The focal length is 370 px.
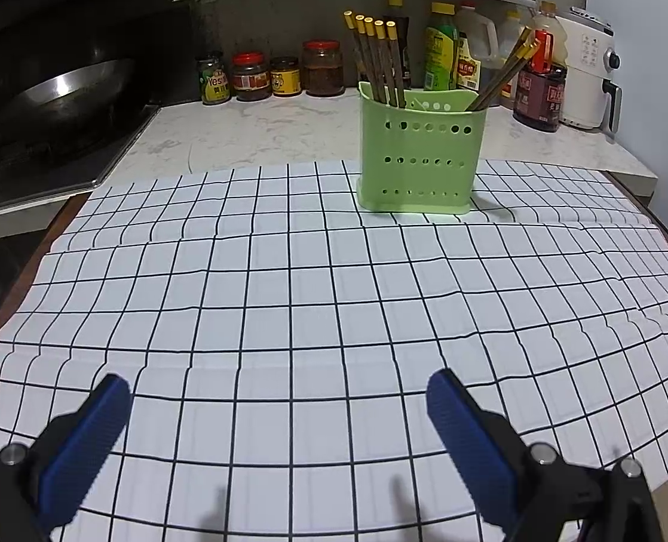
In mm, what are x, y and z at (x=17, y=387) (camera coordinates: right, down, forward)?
(-277, 106, 225)

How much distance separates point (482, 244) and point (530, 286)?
0.241ft

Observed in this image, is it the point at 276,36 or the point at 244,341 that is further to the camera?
the point at 276,36

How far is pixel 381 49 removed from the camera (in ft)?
0.880

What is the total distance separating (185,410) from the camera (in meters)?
0.236

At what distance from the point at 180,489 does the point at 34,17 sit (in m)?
1.052

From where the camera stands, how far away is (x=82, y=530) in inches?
6.12

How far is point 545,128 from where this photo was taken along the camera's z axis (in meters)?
0.684

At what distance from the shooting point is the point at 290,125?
644 millimetres

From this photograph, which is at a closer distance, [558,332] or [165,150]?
[558,332]

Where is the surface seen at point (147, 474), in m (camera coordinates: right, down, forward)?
(-0.120, 0.139, 0.197)

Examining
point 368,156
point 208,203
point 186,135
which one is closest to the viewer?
point 368,156

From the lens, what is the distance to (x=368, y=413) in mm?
245

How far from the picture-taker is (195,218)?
0.404 m

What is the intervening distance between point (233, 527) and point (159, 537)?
0.163 ft

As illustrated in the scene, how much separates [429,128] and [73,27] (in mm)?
865

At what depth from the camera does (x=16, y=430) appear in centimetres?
19.7

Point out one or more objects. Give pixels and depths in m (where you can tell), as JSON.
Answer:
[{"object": "white grid-pattern cloth", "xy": [309, 322], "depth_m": 0.305}, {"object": "wok", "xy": [64, 95]}, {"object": "marble counter", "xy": [267, 136], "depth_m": 0.608}, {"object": "green perforated utensil holder", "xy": [419, 154], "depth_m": 0.380}]
